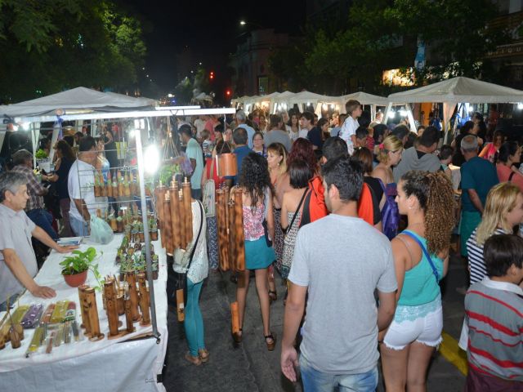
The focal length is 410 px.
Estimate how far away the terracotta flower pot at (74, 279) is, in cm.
378.9
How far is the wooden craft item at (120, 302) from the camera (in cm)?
326.4
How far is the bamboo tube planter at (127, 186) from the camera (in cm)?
539.1
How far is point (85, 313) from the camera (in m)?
3.035
